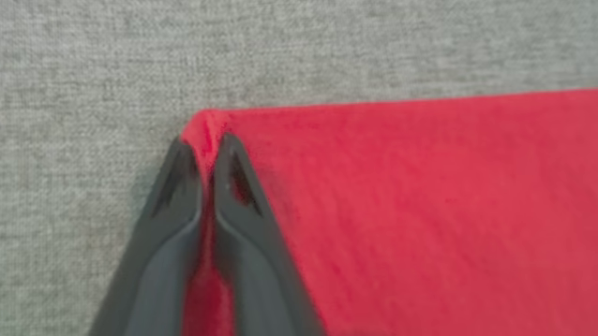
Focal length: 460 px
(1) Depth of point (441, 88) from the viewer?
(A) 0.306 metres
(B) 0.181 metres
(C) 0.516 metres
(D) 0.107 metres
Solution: D
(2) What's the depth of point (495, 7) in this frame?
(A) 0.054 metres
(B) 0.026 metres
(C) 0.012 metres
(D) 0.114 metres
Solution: D
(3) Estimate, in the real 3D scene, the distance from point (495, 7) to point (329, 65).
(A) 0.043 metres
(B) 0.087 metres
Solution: A
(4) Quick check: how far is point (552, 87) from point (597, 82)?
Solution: 0.012 metres
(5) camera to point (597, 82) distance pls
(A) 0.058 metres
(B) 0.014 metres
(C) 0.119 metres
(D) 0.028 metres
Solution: C
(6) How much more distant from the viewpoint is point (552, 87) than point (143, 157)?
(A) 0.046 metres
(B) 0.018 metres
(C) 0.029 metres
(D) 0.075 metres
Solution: C
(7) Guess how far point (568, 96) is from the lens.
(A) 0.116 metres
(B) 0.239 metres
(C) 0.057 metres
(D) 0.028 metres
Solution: A
